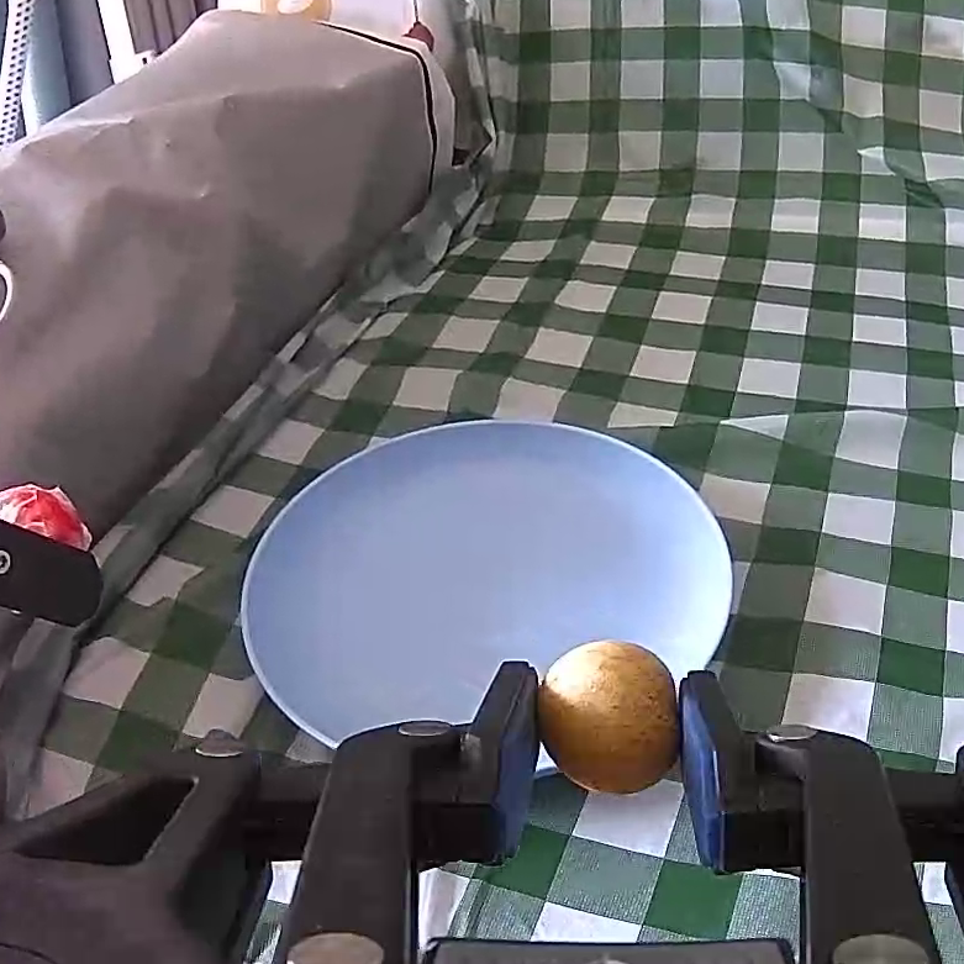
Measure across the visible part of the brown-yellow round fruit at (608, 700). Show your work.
Actual size ≈ 2.1 cm
Endpoints: (608, 641), (608, 793)
Apparent size = 793 - 641 = 152 px
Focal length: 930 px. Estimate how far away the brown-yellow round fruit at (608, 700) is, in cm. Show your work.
Distance = focal length × actual size / apparent size = 930 × 2.1 / 152 = 12.8 cm
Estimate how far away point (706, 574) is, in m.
0.368
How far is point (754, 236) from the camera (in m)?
0.620
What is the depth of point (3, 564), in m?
0.124
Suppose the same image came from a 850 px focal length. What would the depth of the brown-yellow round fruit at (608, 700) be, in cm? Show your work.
Distance = focal length × actual size / apparent size = 850 × 2.1 / 152 = 11.7 cm
